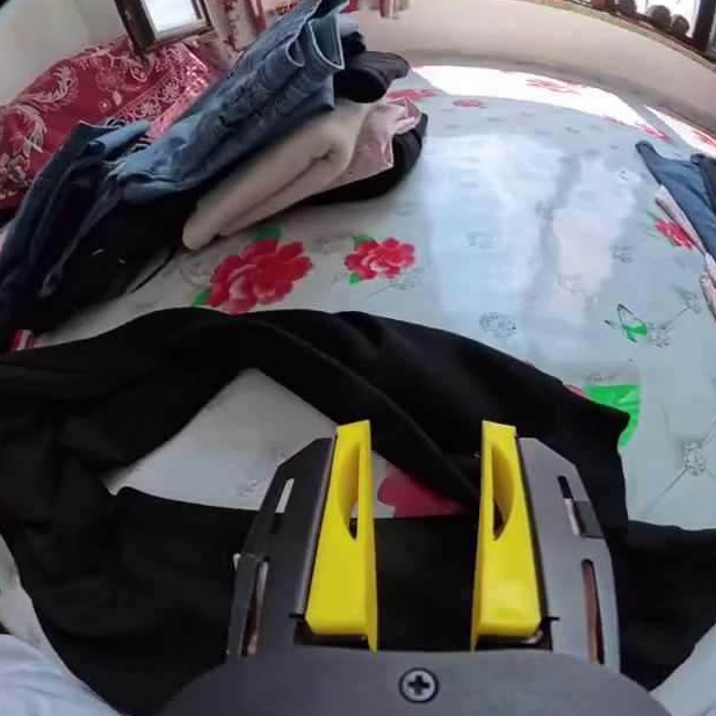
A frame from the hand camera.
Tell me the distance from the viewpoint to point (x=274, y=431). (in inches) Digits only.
11.1

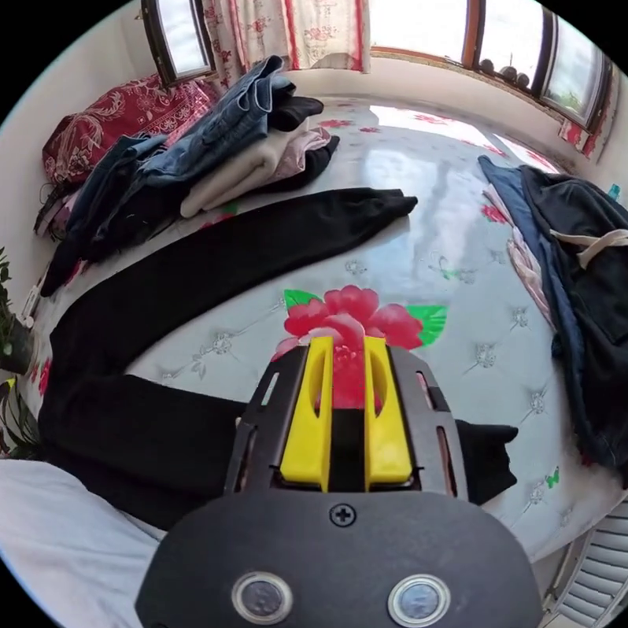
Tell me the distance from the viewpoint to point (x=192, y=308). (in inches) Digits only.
13.4

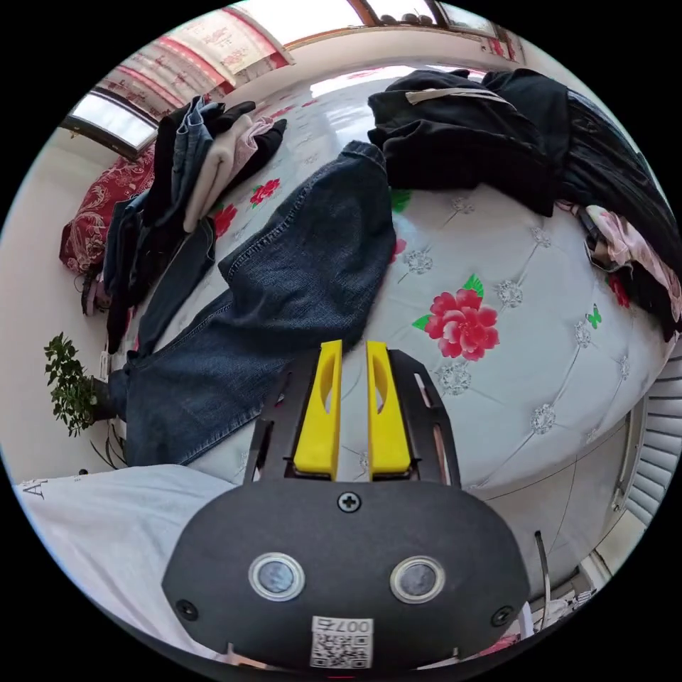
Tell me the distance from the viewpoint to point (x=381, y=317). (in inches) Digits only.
8.5

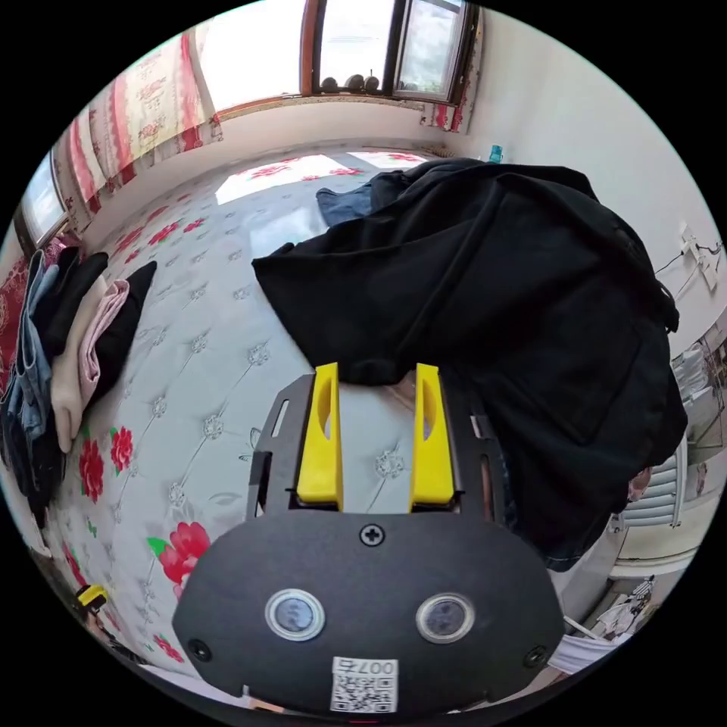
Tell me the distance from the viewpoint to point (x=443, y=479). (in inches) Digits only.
2.5

